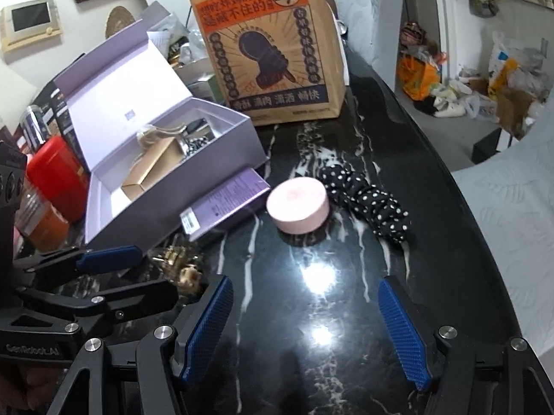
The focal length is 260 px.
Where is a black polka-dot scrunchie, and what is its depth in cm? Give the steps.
Position in the image: (348, 187)
Opposite edges: (355, 213), (376, 186)
Apparent size = sqrt((376 - 355)^2 + (213 - 186)^2) = 34 px
Real size: about 2.7 cm
Distance = focal length * real size / apparent size = 260 * 2.7 / 34 = 20.6 cm
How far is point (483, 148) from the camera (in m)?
1.051
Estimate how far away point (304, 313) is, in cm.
16.7
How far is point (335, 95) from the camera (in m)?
0.304
